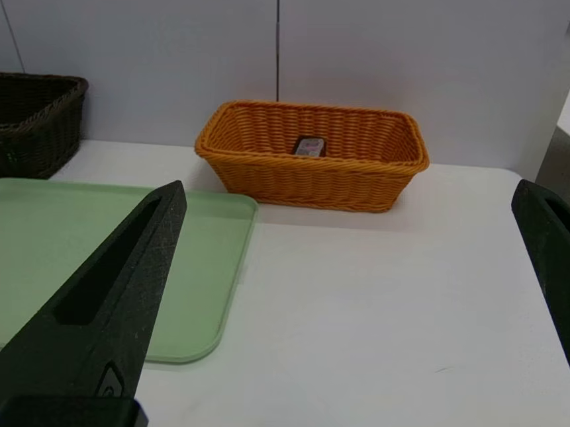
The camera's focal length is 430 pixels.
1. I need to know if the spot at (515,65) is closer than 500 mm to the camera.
No
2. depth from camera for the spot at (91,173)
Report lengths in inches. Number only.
25.4
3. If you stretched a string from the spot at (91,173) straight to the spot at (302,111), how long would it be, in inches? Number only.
12.8
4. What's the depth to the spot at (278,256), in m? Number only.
0.491
